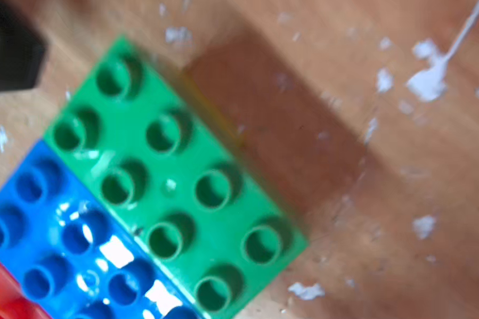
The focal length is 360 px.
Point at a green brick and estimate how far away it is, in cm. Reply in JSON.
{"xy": [130, 136], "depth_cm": 8.7}
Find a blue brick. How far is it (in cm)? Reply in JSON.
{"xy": [81, 267], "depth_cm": 9.7}
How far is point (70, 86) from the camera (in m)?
0.129
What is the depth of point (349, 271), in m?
0.125
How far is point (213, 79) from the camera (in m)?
0.123
